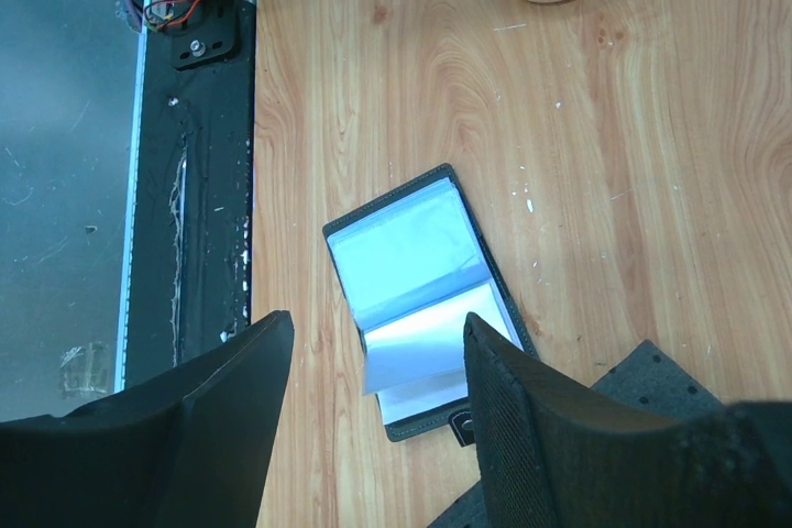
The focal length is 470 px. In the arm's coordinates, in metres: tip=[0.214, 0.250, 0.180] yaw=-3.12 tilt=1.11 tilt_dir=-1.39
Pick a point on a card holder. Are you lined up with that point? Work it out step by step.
Card holder: pixel (432, 281)
Where the gripper would land if lowered straight down: (461, 345)
Gap right in the image ≈ -0.015 m
Gap up in the image ≈ 0.040 m
Image right, in the arm's axes = (cos(yaw), sin(yaw)) = (cos(-3.12), sin(-3.12)) = (-1.000, -0.022)
Image up, in the arm's axes = (-sin(yaw), cos(yaw)) = (0.022, -1.000)
Move = gap right × image right + gap up × image up = -0.015 × (-1.000, -0.022) + 0.040 × (0.022, -1.000) = (0.016, -0.040) m
New position = tip + move = (0.214, 0.250) + (0.016, -0.040) = (0.230, 0.210) m
Length of the move = √(0.016² + (-0.040)²) = 0.043 m
Lined up (within 0.02 m)? 0.043 ≥ 0.02, so no
